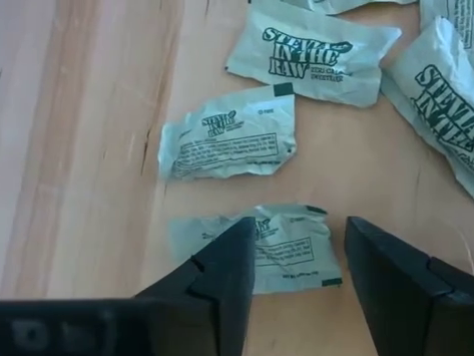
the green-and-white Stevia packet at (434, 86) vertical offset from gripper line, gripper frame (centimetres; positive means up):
+5
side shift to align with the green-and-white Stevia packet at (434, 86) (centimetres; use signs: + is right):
+4
